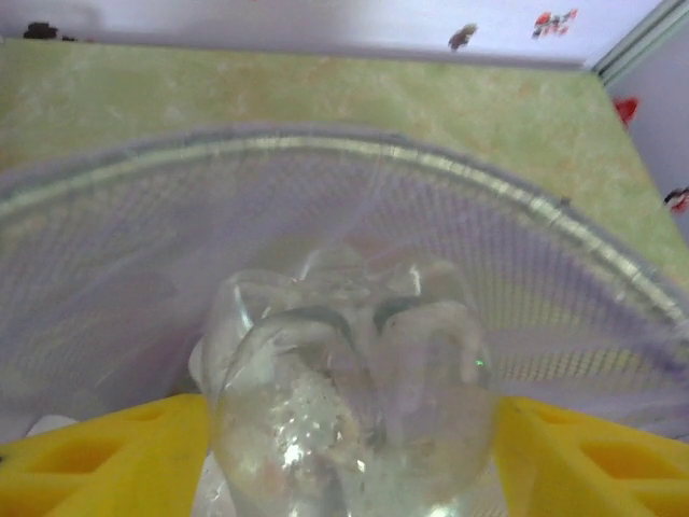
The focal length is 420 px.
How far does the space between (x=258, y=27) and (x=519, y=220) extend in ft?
1.466

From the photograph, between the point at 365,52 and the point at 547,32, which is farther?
the point at 547,32

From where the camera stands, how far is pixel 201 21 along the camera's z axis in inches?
17.53

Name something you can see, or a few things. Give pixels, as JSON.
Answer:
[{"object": "clear bottle", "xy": [350, 400]}]

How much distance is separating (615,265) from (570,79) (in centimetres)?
65.0

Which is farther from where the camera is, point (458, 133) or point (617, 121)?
point (617, 121)

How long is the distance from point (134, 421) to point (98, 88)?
41.6 centimetres

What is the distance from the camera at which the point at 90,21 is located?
1.359 feet

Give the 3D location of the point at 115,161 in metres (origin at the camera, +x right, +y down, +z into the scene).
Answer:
(-0.048, -0.020, 0.088)

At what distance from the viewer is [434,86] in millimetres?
545

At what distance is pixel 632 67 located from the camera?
67.9 centimetres

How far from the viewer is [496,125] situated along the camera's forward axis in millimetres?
556

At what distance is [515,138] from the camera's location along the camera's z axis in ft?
1.828

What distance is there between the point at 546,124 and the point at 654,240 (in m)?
0.215

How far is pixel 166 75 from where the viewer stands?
1.400 ft

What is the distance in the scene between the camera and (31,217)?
0.084 metres

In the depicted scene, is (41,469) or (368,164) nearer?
(41,469)

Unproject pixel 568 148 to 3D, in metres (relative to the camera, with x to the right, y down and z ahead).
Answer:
(0.313, -0.153, 0.586)
